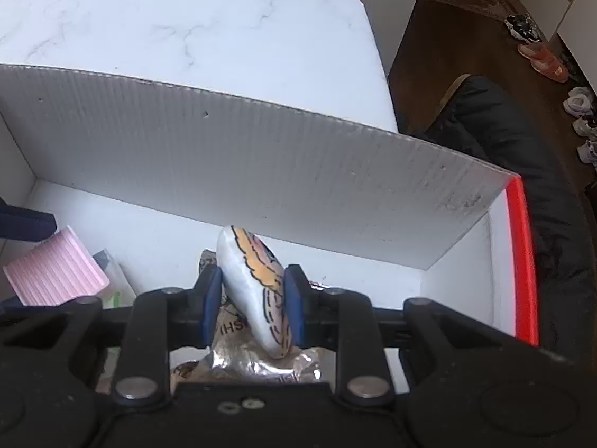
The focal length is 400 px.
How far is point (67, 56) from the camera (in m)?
0.331
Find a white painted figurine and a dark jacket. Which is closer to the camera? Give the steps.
White painted figurine: at (255, 286), depth ~ 13.7 cm
Dark jacket: at (522, 149), depth ~ 26.7 cm
Compare the depths: 13.7 < 26.7
Closer to the camera: white painted figurine
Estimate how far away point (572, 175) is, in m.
1.299
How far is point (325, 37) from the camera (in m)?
0.368
